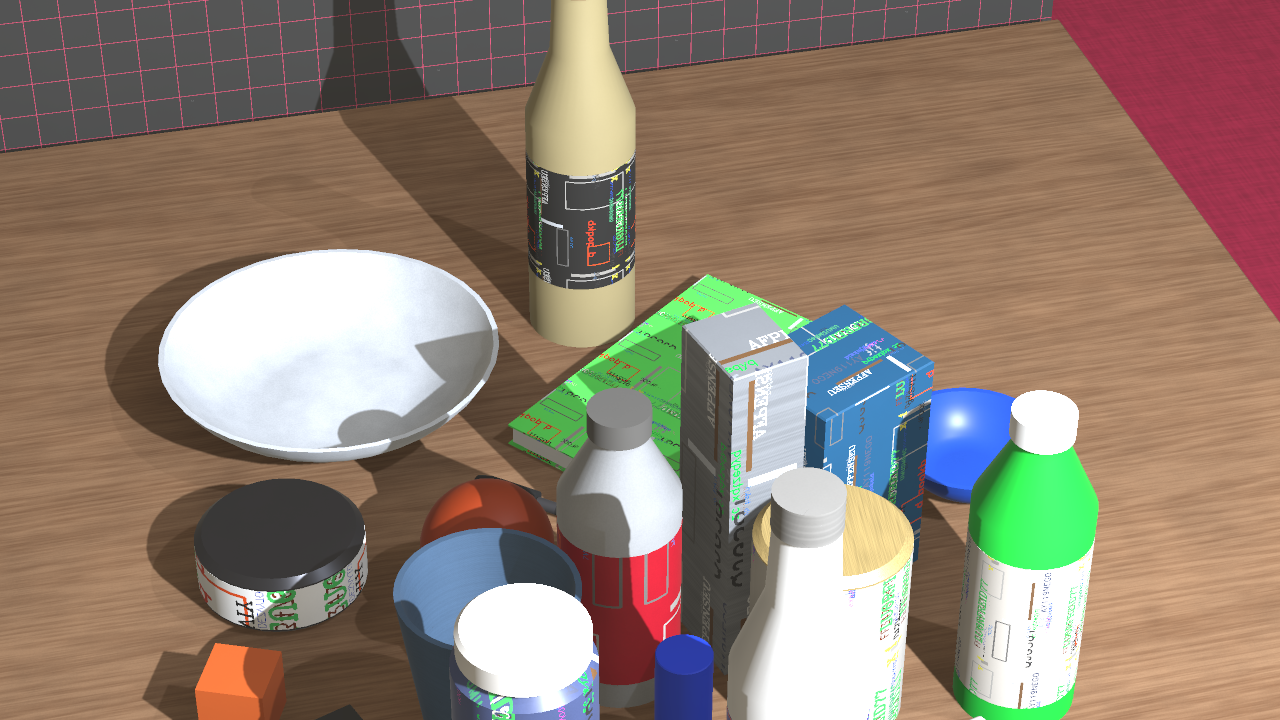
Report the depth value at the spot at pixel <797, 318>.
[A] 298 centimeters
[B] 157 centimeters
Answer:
B
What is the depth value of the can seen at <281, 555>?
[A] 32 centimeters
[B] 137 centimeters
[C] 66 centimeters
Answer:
B
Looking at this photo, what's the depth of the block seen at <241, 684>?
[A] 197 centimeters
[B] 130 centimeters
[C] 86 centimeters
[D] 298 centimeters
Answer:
B
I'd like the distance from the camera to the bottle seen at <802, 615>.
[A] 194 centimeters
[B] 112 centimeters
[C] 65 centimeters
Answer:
B
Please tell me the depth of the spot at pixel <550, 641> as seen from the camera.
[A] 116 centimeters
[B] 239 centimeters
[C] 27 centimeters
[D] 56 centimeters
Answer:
A
